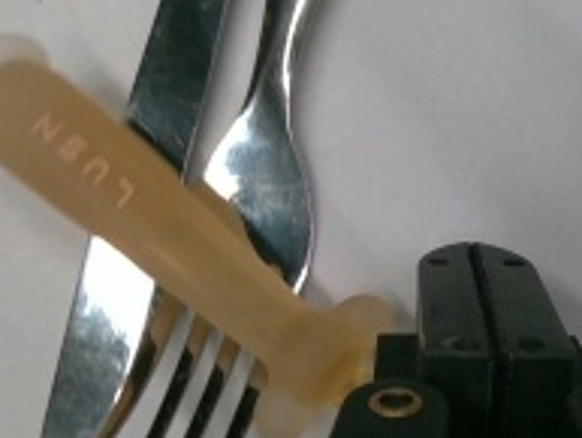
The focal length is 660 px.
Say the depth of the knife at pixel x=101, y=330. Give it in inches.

~4.6 in

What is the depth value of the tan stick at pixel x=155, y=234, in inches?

~4.4 in

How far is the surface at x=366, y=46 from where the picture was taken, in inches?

~4.9 in

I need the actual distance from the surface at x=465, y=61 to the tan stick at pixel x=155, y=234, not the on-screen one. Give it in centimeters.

~6.4 cm

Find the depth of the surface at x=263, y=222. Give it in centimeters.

~11.8 cm

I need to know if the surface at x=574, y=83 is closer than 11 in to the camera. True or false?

true

